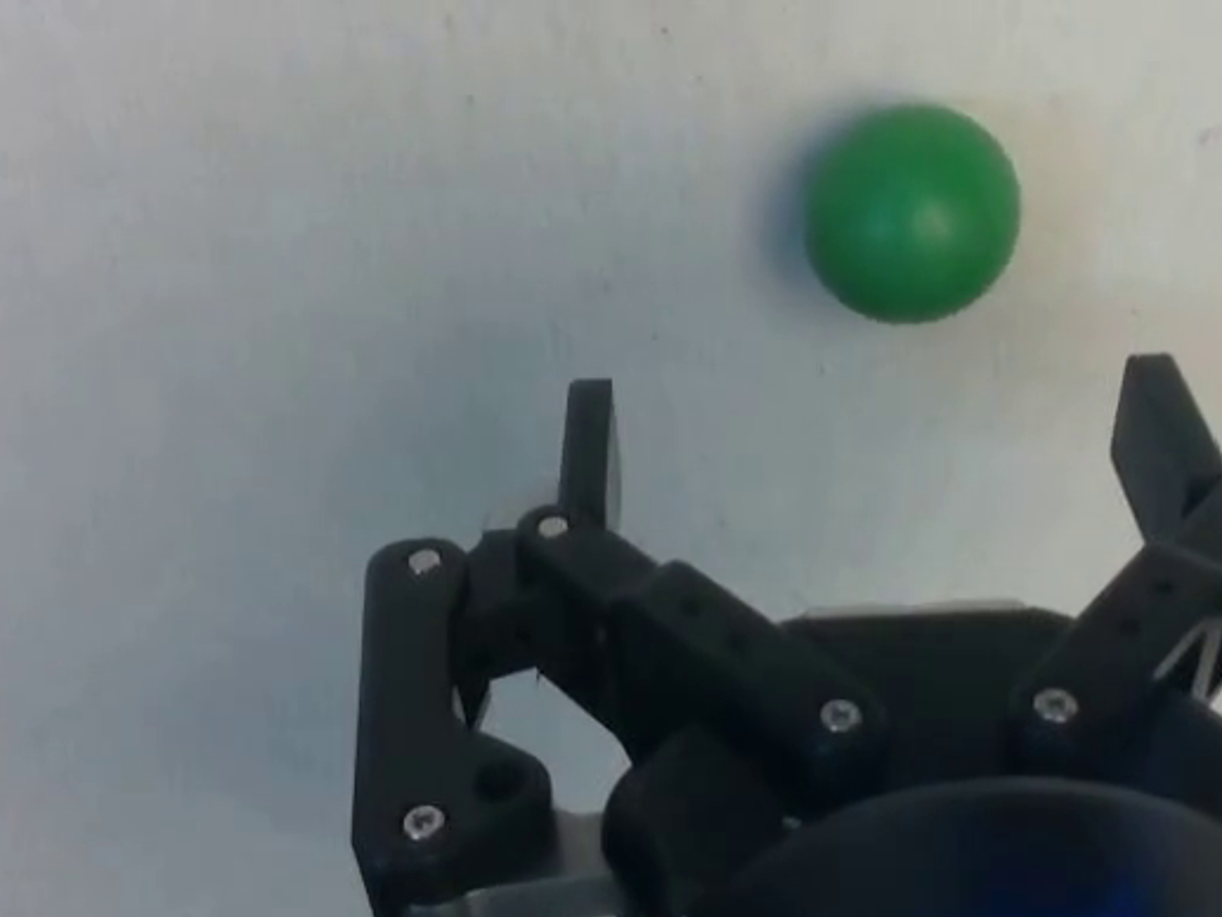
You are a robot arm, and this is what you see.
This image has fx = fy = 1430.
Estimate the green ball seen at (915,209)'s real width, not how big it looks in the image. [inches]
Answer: 1.7 in
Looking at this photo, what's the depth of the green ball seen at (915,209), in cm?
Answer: 27.7 cm
